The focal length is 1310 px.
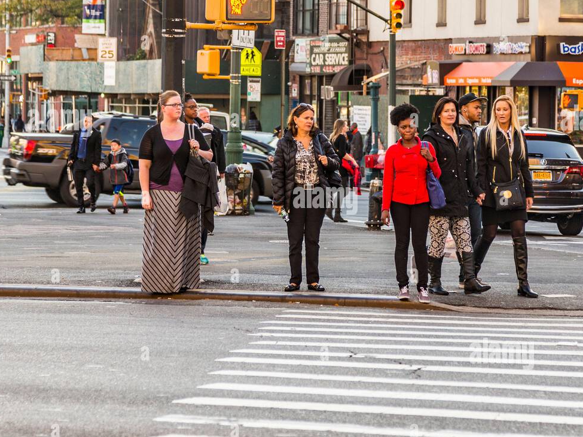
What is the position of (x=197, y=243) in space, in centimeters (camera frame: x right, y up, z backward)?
(-92, -25, -1297)

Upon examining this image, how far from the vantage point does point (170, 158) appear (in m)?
12.7

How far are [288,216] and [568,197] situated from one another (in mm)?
9997

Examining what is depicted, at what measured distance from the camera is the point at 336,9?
53.6 meters

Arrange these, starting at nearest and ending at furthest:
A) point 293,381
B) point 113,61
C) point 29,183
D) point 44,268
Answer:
1. point 293,381
2. point 44,268
3. point 29,183
4. point 113,61

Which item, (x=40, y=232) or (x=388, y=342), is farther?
(x=40, y=232)

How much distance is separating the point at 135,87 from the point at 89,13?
595 centimetres

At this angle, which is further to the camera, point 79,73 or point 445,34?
point 79,73

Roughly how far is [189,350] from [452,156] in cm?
425

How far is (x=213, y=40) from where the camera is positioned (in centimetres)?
6395

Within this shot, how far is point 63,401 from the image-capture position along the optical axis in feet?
25.4

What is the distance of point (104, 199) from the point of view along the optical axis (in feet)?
100

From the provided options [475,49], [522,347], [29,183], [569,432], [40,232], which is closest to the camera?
[569,432]

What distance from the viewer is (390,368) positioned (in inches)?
350

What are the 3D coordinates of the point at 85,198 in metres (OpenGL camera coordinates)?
(-4.04, 0.39, -25.91)

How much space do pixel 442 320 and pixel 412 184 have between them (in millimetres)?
1506

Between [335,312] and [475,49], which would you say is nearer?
[335,312]

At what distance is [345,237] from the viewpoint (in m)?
20.6

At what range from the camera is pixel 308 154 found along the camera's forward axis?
42.3 feet

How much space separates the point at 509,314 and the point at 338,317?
64.2 inches

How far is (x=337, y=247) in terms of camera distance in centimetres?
1858

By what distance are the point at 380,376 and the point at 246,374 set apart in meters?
0.88

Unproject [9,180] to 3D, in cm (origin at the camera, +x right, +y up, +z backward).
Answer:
(-592, 80, -2778)
